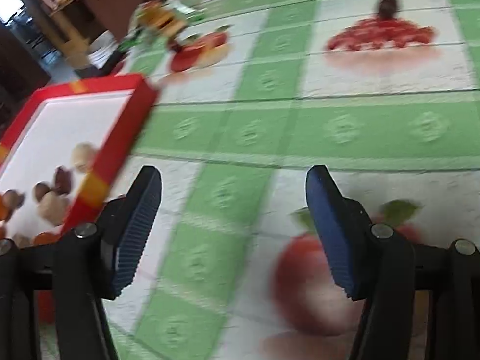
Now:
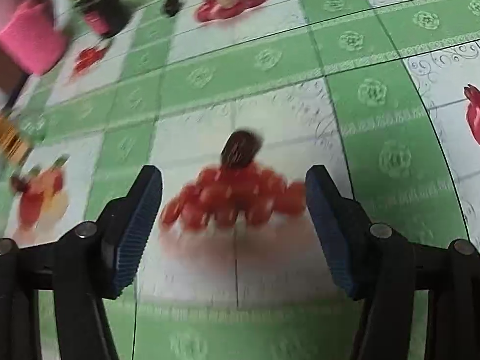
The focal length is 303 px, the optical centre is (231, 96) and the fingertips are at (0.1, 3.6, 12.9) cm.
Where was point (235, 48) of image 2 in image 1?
out of view
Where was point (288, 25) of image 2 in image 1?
out of view
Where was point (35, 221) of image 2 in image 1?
[190, 67]
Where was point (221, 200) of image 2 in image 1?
[374, 34]
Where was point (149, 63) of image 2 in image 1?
out of view
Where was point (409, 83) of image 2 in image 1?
out of view
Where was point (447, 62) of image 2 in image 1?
out of view
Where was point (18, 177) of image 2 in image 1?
[175, 41]
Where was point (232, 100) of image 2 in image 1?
out of view
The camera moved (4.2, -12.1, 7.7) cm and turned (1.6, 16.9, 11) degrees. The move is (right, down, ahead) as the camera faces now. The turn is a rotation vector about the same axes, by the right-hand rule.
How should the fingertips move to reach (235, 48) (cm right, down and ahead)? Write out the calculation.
Match in image 1: out of view, so can't triangulate
Depth by eye ≈ 25.8 cm
Right of the camera = (x - centre x) * depth / focal length = (235 - 231) * 25.8 / 303 = 0.3 cm
Down from the camera = (y - centre y) * depth / focal length = (48 - 96) * 25.8 / 303 = -4.1 cm
Offset = (right, down, depth) - fingertips = (0.3, -4.1, 25.8) - (0.1, 3.6, 12.9) = (0.2, -7.7, 12.9) cm
If I closed now, would that point be between the fingertips? no
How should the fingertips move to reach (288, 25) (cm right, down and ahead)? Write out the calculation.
Match in image 1: out of view, so can't triangulate
Depth by eye ≈ 25.1 cm
Right of the camera ≈ 4.8 cm
Down from the camera ≈ -6.1 cm
Offset = (right, down, depth) - fingertips = (4.8, -6.1, 25.1) - (0.1, 3.6, 12.9) = (4.7, -9.7, 12.2) cm
If I closed now, would that point be between the fingertips? no
